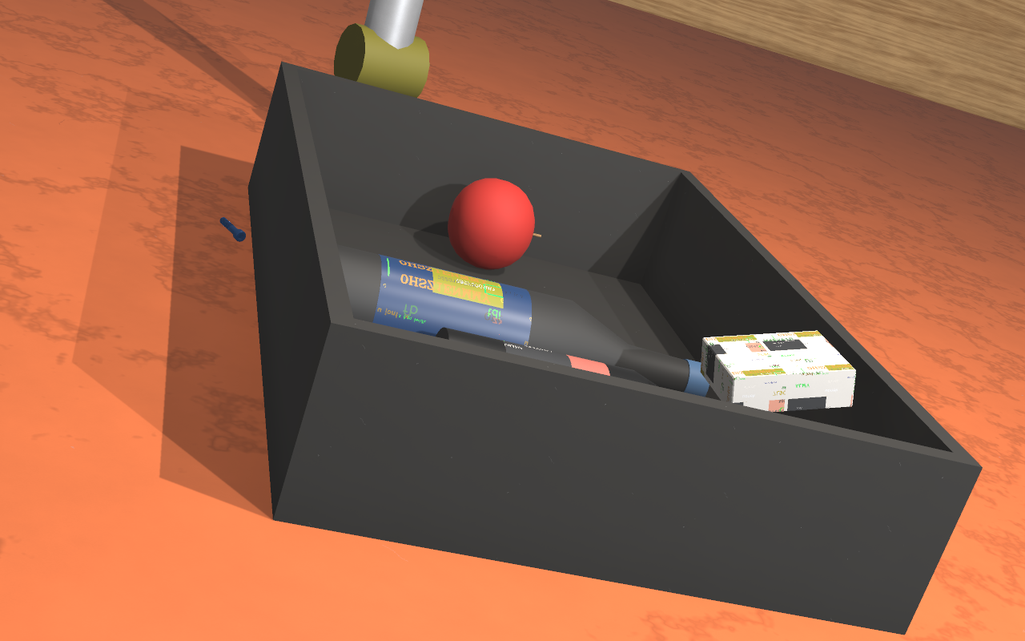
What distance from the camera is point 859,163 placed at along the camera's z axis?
8.429ft

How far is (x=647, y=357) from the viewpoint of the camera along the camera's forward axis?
1093 mm

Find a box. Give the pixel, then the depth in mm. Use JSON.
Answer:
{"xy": [777, 371], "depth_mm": 968}

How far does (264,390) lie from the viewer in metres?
0.959

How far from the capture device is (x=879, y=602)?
91.4 cm

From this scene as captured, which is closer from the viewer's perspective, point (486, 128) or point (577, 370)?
point (577, 370)

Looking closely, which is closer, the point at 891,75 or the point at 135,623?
the point at 135,623

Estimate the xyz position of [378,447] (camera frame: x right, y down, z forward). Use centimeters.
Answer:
(-7.3, 6.9, 81.0)

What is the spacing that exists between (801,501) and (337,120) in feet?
2.075

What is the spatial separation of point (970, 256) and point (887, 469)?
4.328 ft

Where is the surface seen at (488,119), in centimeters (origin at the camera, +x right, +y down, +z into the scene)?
(-2.2, -18.3, 136.4)

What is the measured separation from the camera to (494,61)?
237.9 cm

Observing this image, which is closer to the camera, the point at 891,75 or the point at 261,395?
the point at 261,395

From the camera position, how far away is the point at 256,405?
941 mm

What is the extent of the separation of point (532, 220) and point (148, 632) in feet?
2.290

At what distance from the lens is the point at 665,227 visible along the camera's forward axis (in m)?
1.422

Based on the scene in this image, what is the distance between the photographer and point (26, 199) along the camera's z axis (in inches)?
45.35

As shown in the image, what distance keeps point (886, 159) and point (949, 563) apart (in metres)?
1.762
